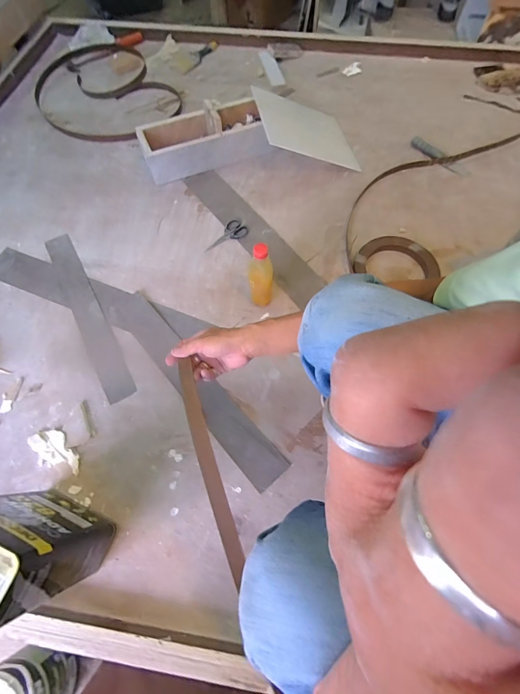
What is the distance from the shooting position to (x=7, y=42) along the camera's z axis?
4.049 ft

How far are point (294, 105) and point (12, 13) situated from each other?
3.871 feet

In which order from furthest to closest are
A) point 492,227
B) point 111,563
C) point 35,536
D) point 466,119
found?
point 466,119 > point 492,227 > point 111,563 > point 35,536

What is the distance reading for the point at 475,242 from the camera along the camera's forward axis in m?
0.853

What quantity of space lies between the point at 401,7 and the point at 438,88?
628 millimetres

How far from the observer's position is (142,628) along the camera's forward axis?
50.6 cm

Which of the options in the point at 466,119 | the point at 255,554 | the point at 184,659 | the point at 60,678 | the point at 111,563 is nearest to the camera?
the point at 255,554

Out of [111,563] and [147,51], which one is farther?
[147,51]

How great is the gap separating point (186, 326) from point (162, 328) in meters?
0.056

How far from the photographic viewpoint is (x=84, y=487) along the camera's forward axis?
611 millimetres

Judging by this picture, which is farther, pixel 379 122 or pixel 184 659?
pixel 379 122

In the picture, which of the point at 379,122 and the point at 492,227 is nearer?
the point at 492,227

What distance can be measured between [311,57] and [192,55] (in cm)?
45.9

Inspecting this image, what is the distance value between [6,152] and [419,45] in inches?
61.81

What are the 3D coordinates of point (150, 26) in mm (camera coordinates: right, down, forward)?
(-455, -1323, 1300)

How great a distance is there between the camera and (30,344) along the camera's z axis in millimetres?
742

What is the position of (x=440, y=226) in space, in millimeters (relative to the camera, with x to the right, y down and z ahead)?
(499, -333, 873)

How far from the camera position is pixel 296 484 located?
0.605 meters

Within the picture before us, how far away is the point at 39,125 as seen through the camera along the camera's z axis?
3.534 ft

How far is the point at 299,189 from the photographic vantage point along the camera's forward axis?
3.054ft

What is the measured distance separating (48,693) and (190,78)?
5.923 ft

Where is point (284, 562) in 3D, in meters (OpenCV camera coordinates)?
(0.017, 0.153, 0.225)

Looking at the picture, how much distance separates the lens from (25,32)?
125.0 centimetres
